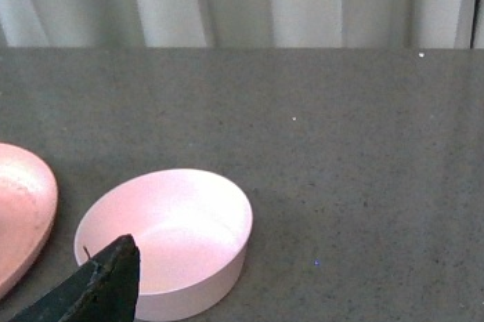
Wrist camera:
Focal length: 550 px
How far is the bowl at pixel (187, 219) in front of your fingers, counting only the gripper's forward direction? Looks like 0.265 m.
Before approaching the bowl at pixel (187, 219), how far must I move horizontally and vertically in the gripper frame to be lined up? It's 0.115 m to the left and 0.211 m down.
